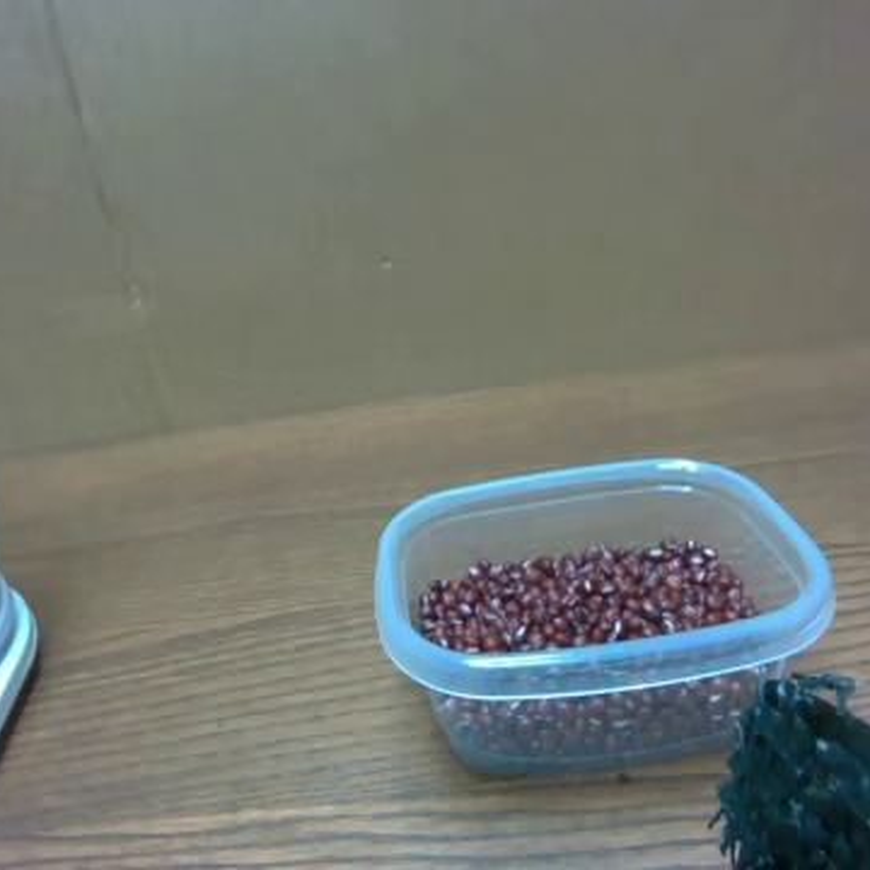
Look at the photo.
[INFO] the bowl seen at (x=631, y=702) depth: 26.3 cm
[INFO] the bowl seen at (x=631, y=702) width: 15.0 cm
